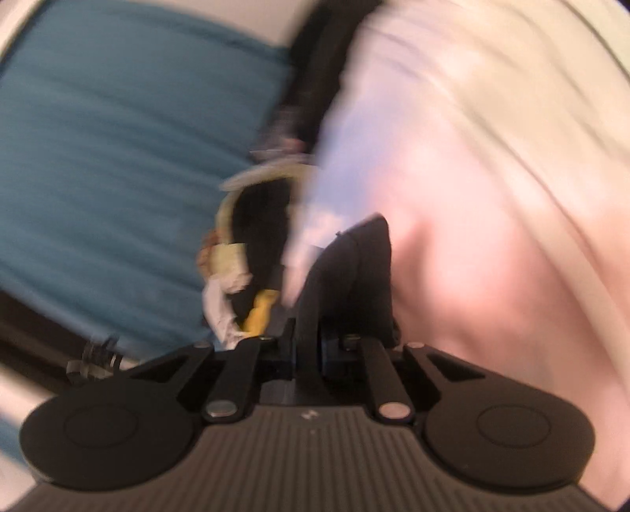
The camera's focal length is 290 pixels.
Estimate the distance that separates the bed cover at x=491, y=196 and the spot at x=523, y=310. ~9.0 centimetres.
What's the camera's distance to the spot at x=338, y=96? ~71.7 centimetres.
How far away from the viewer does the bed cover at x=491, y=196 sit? ~19.0 centimetres.
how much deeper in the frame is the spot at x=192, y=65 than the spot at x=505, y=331 ~102.7 centimetres.
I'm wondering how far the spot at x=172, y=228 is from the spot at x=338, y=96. ~95.3 centimetres.
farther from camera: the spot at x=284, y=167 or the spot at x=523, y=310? The spot at x=284, y=167.
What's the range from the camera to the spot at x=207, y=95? ~124.4 centimetres.
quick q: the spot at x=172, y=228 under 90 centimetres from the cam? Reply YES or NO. NO.
